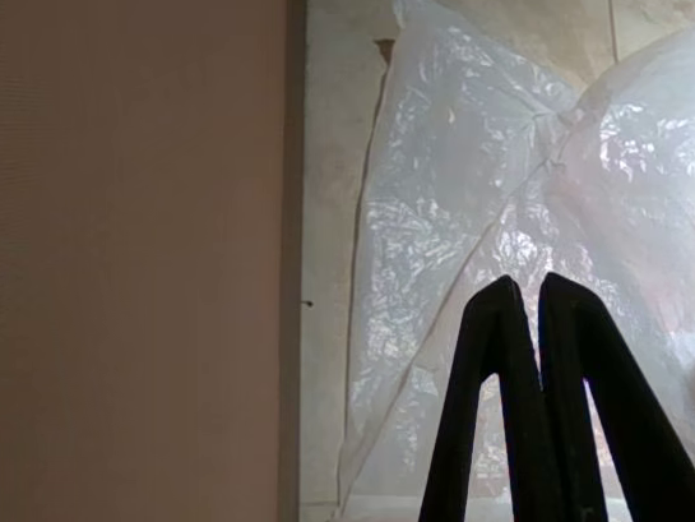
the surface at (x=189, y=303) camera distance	50.6 centimetres
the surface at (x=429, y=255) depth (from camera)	72.7 centimetres
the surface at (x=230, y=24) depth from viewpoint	64.3 centimetres
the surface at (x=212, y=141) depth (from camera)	57.7 centimetres
